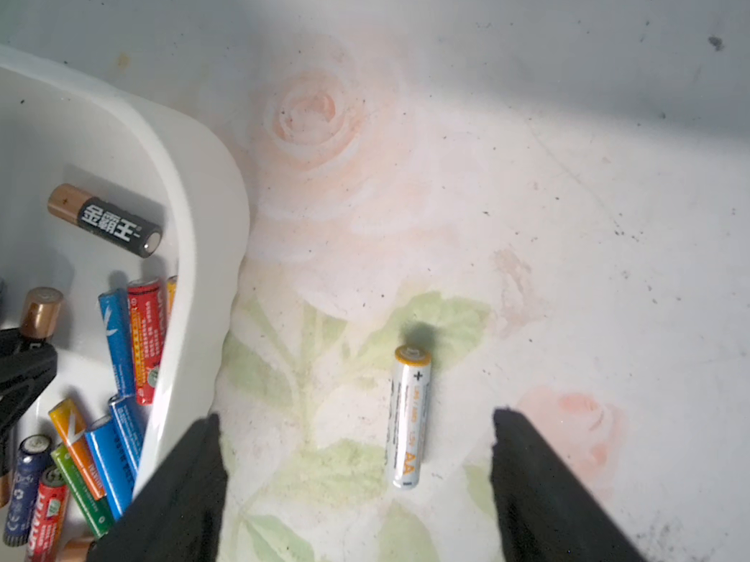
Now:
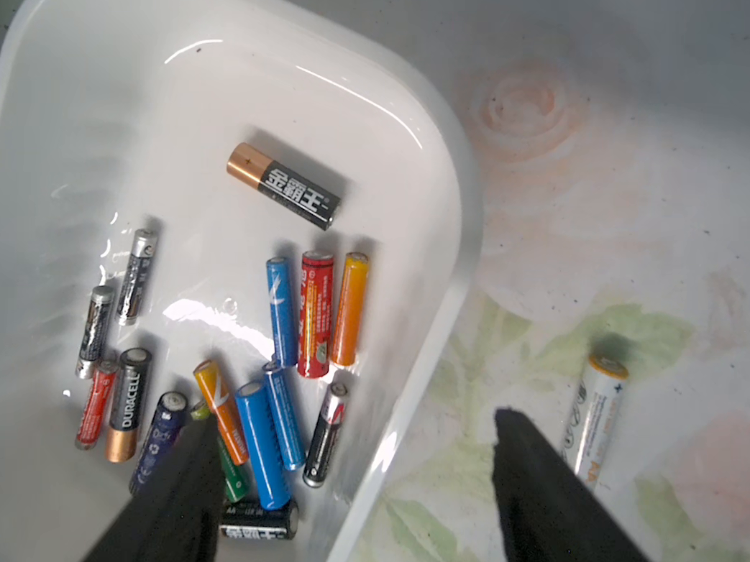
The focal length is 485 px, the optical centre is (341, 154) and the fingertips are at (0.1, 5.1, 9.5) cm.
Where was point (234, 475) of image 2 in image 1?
[96, 510]
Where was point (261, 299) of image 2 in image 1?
[99, 332]
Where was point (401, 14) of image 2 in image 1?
[191, 44]
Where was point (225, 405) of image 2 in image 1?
[79, 441]
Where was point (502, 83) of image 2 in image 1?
[287, 96]
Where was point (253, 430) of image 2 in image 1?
[103, 463]
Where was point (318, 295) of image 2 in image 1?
[142, 321]
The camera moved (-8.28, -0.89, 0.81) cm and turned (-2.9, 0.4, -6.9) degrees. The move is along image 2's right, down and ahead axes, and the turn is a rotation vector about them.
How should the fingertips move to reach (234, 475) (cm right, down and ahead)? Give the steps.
Same point in image 1: (96, 510)
Lens distortion: small
Without the rotation = (96, 510) rotated by (2.9, -0.4, 6.9) degrees = (62, 444)
Disparity in x = 62 - 234 = -172 px
Pixels from centre = 62 - 341 = -279 px
Depth = (focal length · move right - pixels from centre · move ahead) / disparity = (485 · (-8.28) - (-279) · 0.81) / (-172) = (-4015.8 - (-225.99)) / (-172) = -3789.81 / (-172) = 22.0 cm
Right of the camera ≈ -4.9 cm
Down from the camera ≈ 13.6 cm
From the fingertips = (right, down, depth) - fingertips = (-4.9, 13.6, 22.0) - (0.1, 5.1, 9.5) = (-5.0, 8.5, 12.5) cm
Between the fingers? no
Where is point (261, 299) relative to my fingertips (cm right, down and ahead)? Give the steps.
Same point in image 1: (99, 332)
Lens distortion: small
Without the rotation = (99, 332) rotated by (2.9, -0.4, 6.9) degrees = (81, 275)
Disparity in x = 81 - 261 = -180 px
Pixels from centre = 81 - 341 = -260 px
Depth = (focal length · move right - pixels from centre · move ahead) / disparity = (485 · (-8.28) - (-260) · 0.81) / (-180) = (-4015.8 - (-210.6)) / (-180) = -3805.2 / (-180) = 21.1 cm
Right of the camera ≈ -3.5 cm
Down from the camera ≈ 5.9 cm
From the fingertips = (right, down, depth) - fingertips = (-3.5, 5.9, 21.1) - (0.1, 5.1, 9.5) = (-3.6, 0.8, 11.6) cm
Between the fingers? no
